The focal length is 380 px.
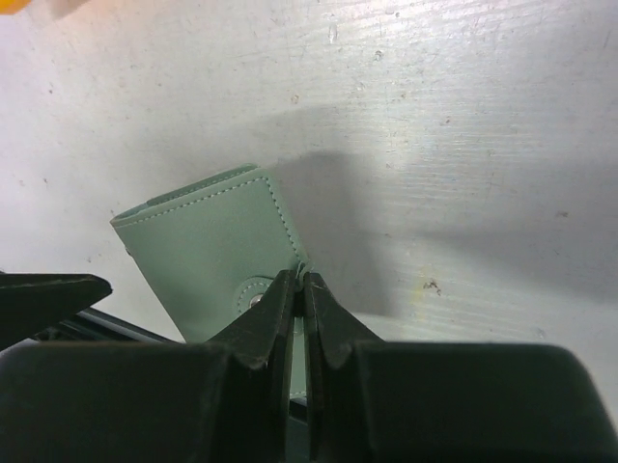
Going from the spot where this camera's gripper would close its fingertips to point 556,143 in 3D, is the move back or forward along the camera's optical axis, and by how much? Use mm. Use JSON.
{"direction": "back", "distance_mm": 24}

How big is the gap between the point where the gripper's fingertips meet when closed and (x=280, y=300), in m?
0.04

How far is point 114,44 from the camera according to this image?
0.720 feet

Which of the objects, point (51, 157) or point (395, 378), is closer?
point (395, 378)

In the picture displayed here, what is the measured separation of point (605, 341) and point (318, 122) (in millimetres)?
144

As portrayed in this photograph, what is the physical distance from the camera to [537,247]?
0.14 metres

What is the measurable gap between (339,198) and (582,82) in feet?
0.33

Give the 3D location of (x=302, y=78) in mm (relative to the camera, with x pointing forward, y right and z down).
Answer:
(165, -2, -66)

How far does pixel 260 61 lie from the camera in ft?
0.57

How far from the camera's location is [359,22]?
143 mm

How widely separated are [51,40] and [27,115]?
0.09m

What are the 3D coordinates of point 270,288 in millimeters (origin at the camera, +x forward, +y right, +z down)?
(119, -11, 18)

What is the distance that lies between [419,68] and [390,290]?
3.98 inches

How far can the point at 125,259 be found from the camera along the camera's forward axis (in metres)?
0.32

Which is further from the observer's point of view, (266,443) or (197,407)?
(266,443)

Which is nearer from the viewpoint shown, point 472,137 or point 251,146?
point 472,137

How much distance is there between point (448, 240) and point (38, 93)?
312 mm

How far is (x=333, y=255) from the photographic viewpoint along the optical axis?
197 mm

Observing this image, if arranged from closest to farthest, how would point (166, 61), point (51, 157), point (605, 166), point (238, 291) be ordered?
point (605, 166) → point (238, 291) → point (166, 61) → point (51, 157)

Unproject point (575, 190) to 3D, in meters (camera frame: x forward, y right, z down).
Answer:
(0.128, 0.092, -0.014)

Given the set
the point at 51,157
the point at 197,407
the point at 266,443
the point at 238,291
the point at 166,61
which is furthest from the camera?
the point at 51,157

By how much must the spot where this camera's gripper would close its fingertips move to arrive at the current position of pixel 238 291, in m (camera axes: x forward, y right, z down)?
(0.007, -0.025, 0.007)

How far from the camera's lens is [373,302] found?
0.20 m

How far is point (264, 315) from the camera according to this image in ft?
0.31

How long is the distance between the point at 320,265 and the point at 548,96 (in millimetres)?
126

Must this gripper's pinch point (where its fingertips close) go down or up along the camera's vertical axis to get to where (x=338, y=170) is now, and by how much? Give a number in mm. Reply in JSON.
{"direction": "up", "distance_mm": 46}

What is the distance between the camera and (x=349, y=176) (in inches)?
6.80
